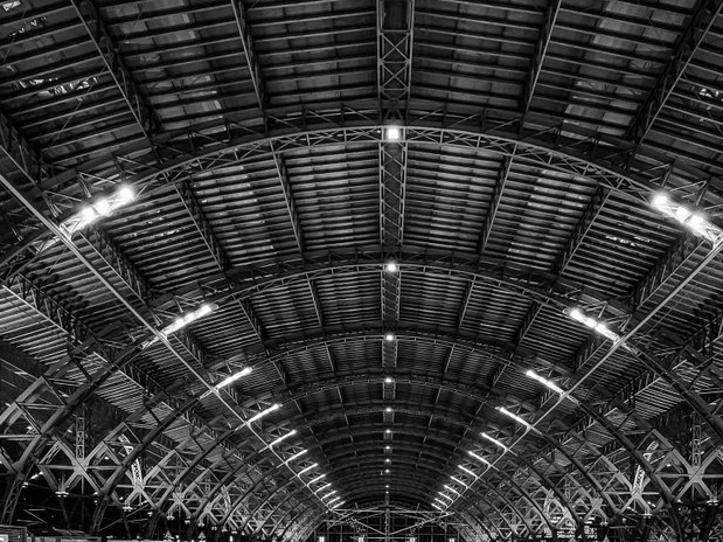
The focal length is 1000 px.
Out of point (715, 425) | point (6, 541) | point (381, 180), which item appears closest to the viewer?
point (6, 541)

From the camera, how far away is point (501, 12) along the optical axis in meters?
29.1

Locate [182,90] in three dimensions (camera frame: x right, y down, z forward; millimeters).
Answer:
(-5652, -5710, 31950)

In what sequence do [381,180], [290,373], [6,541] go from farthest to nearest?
[290,373], [381,180], [6,541]

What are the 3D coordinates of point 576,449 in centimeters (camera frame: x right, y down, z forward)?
(1641, 1360, 7537)

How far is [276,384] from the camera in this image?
7030 cm

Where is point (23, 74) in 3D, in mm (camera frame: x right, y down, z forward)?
(-9566, -5576, 28774)

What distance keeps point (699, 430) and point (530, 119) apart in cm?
3108

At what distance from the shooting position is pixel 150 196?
3808 centimetres

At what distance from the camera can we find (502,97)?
110ft

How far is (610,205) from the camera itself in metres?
38.1

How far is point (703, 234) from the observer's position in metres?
33.6

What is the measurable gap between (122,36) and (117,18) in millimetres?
956

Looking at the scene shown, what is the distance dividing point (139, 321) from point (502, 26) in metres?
25.1

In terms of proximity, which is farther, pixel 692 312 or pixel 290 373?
pixel 290 373

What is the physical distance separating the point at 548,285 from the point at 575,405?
22.7 m

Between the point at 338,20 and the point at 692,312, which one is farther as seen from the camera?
the point at 692,312

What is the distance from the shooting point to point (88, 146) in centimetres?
3368

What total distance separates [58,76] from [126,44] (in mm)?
2200

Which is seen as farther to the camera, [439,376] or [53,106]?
[439,376]

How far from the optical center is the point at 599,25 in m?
28.5

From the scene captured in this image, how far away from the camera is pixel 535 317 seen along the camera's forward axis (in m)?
53.1

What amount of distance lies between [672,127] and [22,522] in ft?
178
